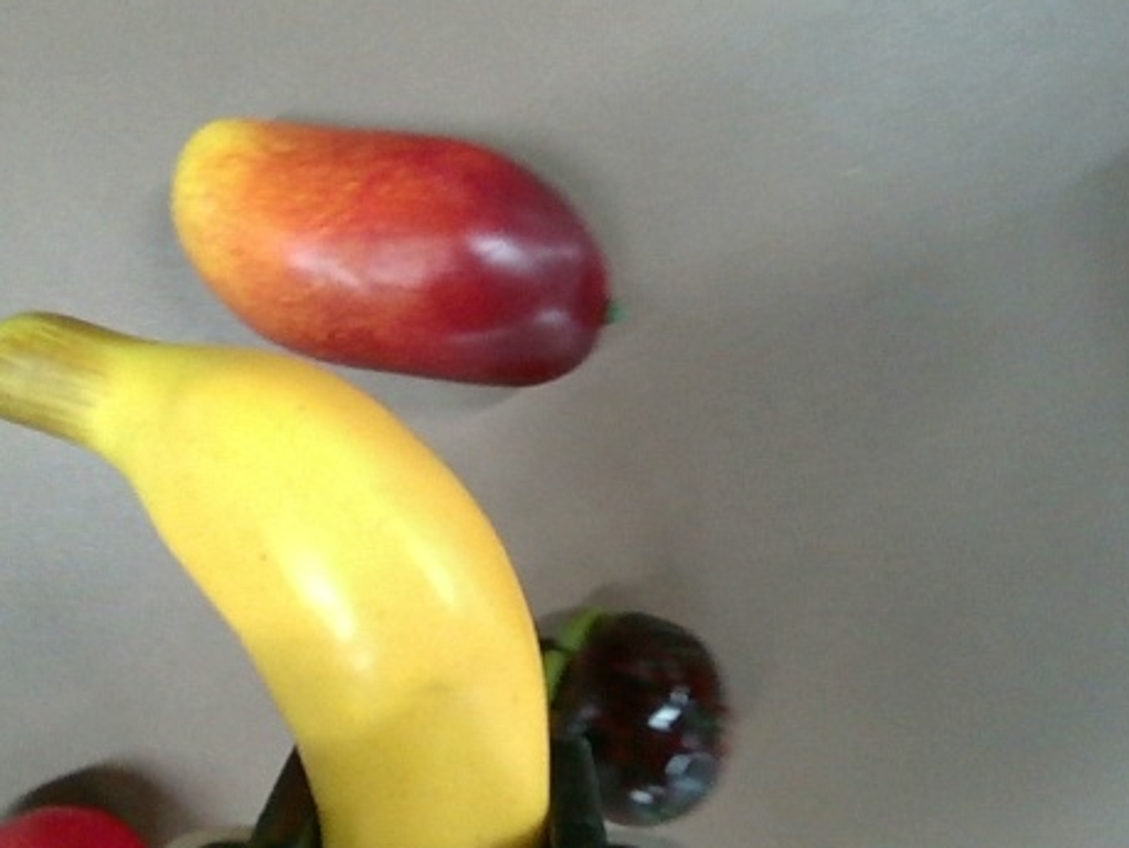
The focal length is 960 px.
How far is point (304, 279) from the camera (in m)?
0.241
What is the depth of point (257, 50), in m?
0.279
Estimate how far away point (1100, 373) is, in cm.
30.2
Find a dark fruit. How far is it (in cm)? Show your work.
Location: (632, 681)
Edge pixels: (628, 611), (648, 825)
Span in pixels = sqrt((648 - 628)^2 + (825 - 611)^2) = 215 px
True span: about 6.1 cm
Depth = focal length * true span / span in pixels = 960 * 6.1 / 215 = 27.2 cm
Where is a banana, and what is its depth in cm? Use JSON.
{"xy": [348, 558], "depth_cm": 12.3}
